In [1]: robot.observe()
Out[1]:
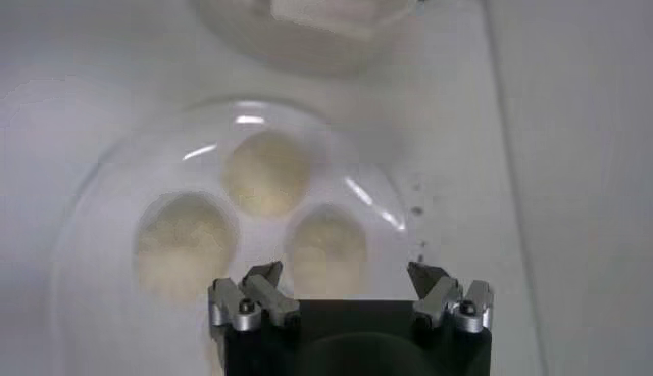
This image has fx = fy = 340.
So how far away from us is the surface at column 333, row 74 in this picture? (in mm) 370 mm.
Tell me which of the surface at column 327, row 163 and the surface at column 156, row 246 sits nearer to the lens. The surface at column 156, row 246.
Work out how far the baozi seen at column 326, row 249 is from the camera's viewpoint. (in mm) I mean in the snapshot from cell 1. 335 mm.
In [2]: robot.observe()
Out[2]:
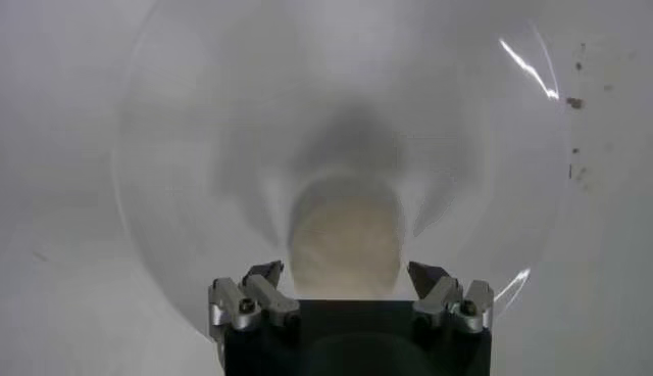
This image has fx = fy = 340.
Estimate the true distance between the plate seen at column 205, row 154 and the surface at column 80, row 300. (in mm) 138 mm.
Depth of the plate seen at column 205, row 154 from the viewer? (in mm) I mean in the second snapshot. 236 mm.
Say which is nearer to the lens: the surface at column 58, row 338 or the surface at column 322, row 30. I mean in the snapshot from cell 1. The surface at column 58, row 338.
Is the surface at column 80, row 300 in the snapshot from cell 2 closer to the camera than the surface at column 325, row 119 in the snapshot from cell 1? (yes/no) Yes.
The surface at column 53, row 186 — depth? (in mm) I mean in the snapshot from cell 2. 231 mm.
